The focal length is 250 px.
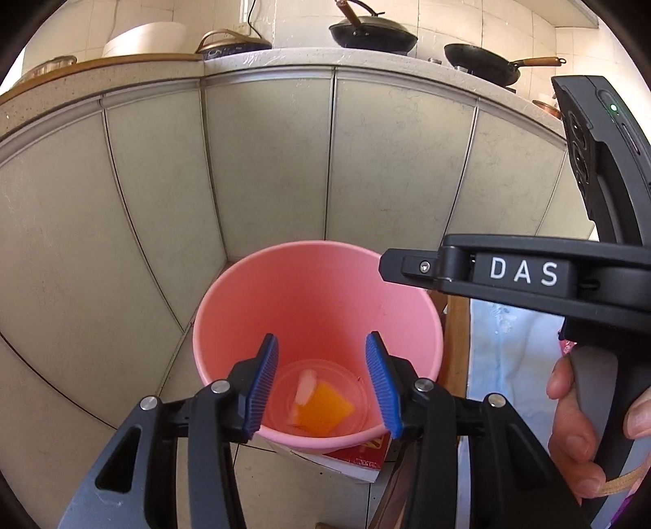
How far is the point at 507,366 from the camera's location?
0.183 metres

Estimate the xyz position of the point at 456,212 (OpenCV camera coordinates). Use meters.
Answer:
(0.421, -0.203, 0.701)

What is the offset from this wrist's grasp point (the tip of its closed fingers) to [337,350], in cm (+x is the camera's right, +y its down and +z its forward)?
(2.1, 8.6, 26.2)

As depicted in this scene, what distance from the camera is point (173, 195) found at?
537 mm

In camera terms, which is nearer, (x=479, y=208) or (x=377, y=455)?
(x=377, y=455)

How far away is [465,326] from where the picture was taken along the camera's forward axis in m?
0.220

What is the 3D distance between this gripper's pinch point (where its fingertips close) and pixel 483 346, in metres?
0.175

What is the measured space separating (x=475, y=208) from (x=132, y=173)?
0.932 m

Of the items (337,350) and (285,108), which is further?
(285,108)

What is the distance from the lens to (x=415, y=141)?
0.582 metres

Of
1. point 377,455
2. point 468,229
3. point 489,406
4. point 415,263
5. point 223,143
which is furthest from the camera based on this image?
point 468,229

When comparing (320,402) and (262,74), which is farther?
(262,74)

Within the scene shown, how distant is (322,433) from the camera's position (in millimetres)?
323

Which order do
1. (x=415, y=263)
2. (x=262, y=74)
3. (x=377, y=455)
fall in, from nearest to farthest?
(x=415, y=263)
(x=377, y=455)
(x=262, y=74)

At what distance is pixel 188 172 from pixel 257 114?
0.249 metres

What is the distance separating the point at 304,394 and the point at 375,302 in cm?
19.0

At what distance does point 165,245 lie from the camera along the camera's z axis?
0.543 meters

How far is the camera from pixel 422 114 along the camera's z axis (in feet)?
1.726

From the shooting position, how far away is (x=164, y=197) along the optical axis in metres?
0.503

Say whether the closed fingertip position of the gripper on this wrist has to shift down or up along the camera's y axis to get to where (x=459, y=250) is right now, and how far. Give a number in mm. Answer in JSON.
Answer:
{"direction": "up", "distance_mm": 43}

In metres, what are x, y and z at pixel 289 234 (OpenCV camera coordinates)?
(-0.115, -0.140, 0.836)

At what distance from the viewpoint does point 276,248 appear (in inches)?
11.08

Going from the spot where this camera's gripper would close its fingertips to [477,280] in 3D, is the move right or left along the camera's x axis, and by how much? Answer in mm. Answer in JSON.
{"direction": "right", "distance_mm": 47}

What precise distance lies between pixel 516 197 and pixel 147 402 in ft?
3.089

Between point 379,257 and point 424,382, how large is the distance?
0.688 ft

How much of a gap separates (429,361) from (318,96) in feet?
2.124

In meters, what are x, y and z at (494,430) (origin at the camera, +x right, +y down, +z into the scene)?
(0.051, 0.046, 0.052)
